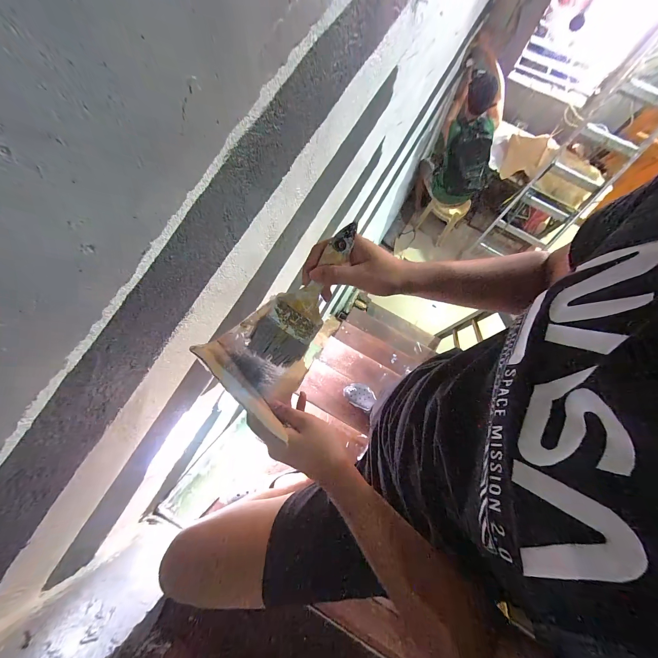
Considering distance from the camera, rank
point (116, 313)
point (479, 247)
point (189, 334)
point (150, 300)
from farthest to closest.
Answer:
point (479, 247), point (189, 334), point (150, 300), point (116, 313)

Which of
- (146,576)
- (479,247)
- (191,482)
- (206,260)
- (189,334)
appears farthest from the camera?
(479,247)

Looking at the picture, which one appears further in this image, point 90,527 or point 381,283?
point 90,527

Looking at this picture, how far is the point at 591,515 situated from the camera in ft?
0.521

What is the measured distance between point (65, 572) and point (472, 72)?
9.678 feet

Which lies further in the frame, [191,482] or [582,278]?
[191,482]

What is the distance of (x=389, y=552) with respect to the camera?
0.335 m

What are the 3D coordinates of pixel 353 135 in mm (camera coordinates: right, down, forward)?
(73, -586, 864)

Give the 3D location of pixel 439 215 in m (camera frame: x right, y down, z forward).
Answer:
(0.958, -0.980, 2.468)

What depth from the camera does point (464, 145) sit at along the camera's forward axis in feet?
6.212

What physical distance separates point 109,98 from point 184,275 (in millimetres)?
291

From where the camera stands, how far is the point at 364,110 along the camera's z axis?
834mm

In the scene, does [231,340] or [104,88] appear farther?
[231,340]

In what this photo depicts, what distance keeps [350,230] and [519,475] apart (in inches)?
11.00

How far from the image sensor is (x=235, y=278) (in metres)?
0.645

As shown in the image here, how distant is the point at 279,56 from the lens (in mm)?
387

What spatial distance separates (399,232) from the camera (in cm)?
264.4

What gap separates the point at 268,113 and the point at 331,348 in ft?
4.396

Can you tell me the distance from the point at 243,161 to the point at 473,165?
2168mm

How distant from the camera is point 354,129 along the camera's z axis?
2.781 feet

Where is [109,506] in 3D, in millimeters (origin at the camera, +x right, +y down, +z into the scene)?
(-489, 396, 636)

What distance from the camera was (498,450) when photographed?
0.234 metres

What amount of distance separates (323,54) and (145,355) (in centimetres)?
64.6
